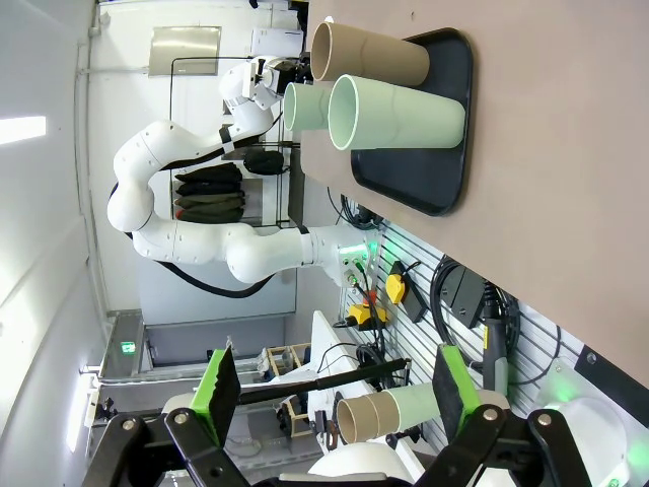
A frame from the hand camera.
what's the real distance the surface at column 151, row 358 to the surface at column 20, row 210
Use feet. Answer in a sentence.
Answer:
The surface at column 20, row 210 lies at a distance from the surface at column 151, row 358 of about 10.5 feet.
Give the depth of the surface at column 140, row 84 relative to the camera. Use feet. Answer in a sentence.
Answer:
As far as I can tell, the surface at column 140, row 84 is 11.8 feet from the camera.
Would the surface at column 20, row 210 be farther from the viewpoint than the surface at column 517, row 282? Return a boolean.
Answer:
true
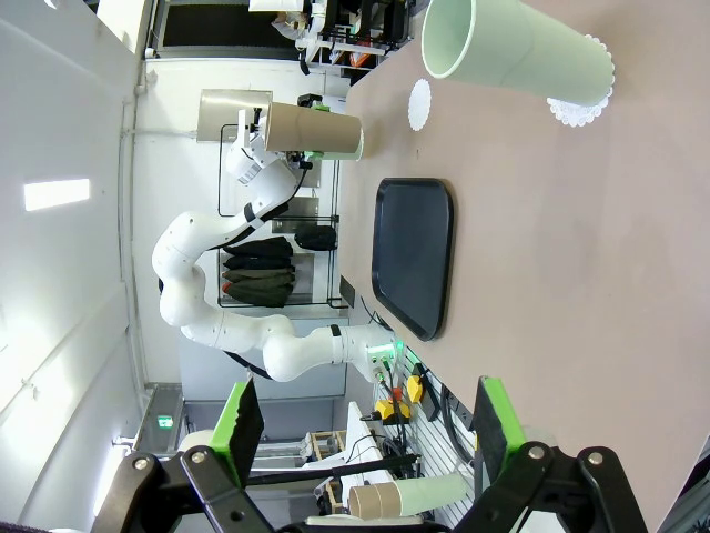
what's the real distance the surface at column 33, row 88 to the surface at column 270, row 444
Use feet. Answer in a sentence.
Answer:
The surface at column 270, row 444 lies at a distance from the surface at column 33, row 88 of about 15.5 feet.
Give the depth of the surface at column 662, row 360 relative to the camera. Use feet. Answer in a sentence.
Answer:
As far as I can tell, the surface at column 662, row 360 is 0.8 feet from the camera.
Would the surface at column 91, row 500 be farther from the viewpoint than the surface at column 637, row 478? Return a boolean.
Answer:
true
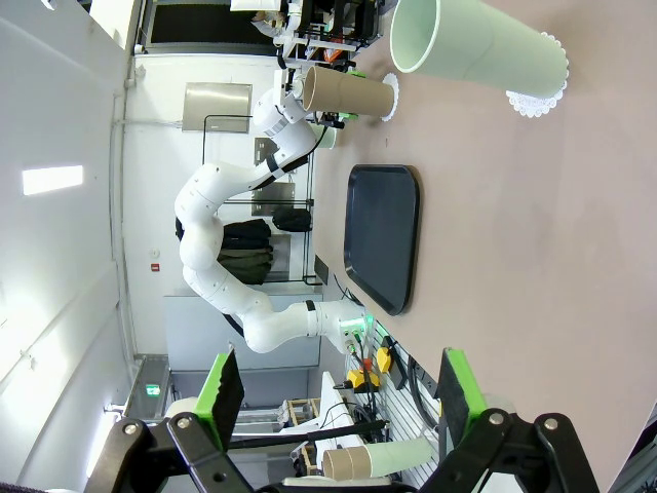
what's the real distance the surface at column 81, row 453 to the surface at column 93, row 183
Use feet. Answer in a sentence.
Answer:
The surface at column 93, row 183 lies at a distance from the surface at column 81, row 453 of about 8.7 feet.
Give the depth of the surface at column 118, row 146 relative to the camera. Use feet. Answer in a sentence.
Answer:
As far as I can tell, the surface at column 118, row 146 is 12.4 feet from the camera.
Would the surface at column 113, row 225 be farther from the viewpoint than the surface at column 93, row 183? Return a boolean.
Answer:
true
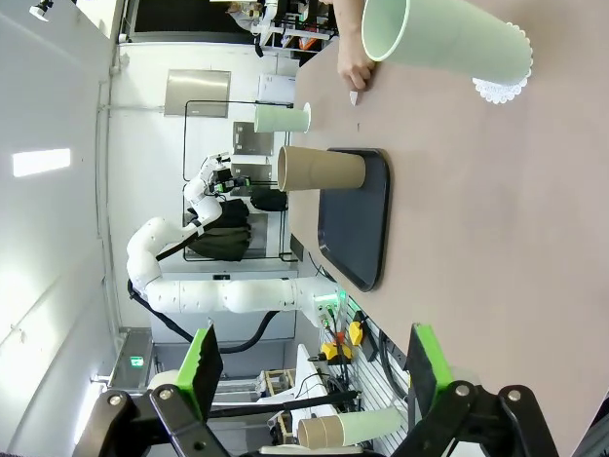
what's the real distance the surface at column 556, row 443 to the surface at column 577, row 220
Use feet. Answer in a sentence.
Answer:
The surface at column 577, row 220 lies at a distance from the surface at column 556, row 443 of about 0.7 feet.
Give the depth of the surface at column 577, row 220 relative to the camera. Use feet. Answer in a sentence.
Answer:
As far as I can tell, the surface at column 577, row 220 is 0.8 feet from the camera.
Would the surface at column 47, row 265 be farther from the viewpoint than the surface at column 218, row 128? Return a boolean.
Answer:
false
